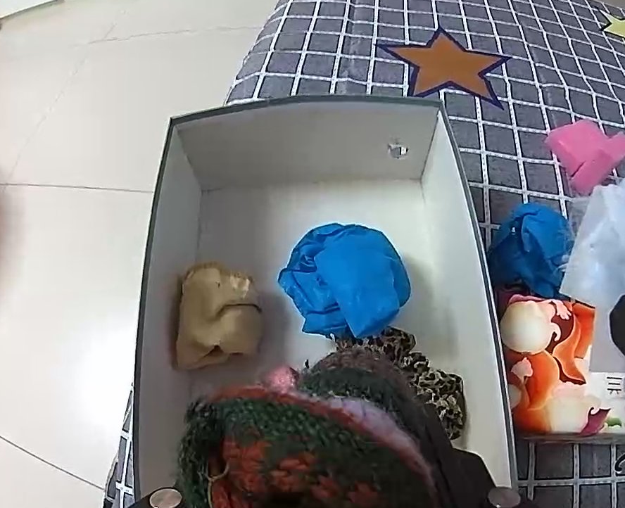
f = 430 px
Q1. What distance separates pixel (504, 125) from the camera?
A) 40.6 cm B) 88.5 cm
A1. A) 40.6 cm

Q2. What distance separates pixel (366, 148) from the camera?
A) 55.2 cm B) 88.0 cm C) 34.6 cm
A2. C) 34.6 cm

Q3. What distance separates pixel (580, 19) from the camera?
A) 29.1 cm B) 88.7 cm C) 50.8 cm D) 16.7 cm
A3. C) 50.8 cm

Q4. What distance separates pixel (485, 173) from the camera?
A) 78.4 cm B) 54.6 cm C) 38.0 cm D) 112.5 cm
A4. C) 38.0 cm

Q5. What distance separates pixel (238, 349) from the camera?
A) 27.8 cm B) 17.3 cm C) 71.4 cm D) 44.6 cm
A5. A) 27.8 cm

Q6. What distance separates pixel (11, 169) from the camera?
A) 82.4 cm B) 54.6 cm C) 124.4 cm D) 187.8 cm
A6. C) 124.4 cm

